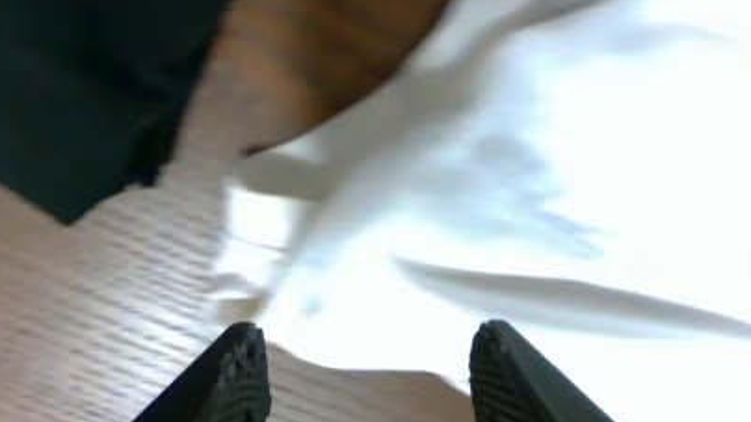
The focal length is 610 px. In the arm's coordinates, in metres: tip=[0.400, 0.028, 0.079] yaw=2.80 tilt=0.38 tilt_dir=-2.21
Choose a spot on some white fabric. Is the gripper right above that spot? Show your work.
White fabric: at (554, 190)
Spot straight below the gripper: (336, 227)
Error right in the image ≈ 0.065 m
Error up in the image ≈ 0.010 m
Image right, in the arm's axes = (cos(yaw), sin(yaw)) = (cos(2.80), sin(2.80)) = (-0.942, 0.335)
Image up, in the arm's axes = (-sin(yaw), cos(yaw)) = (-0.335, -0.942)
Move = error right × image right + error up × image up = 0.065 × (-0.942, 0.335) + 0.010 × (-0.335, -0.942) = (-0.065, 0.012) m
New position = tip + move = (0.400, 0.028) + (-0.065, 0.012) = (0.335, 0.040) m
Length of the move = √((-0.065)² + 0.012²) = 0.066 m
Lined up (within 0.02 m)? 0.066 ≥ 0.02, so no
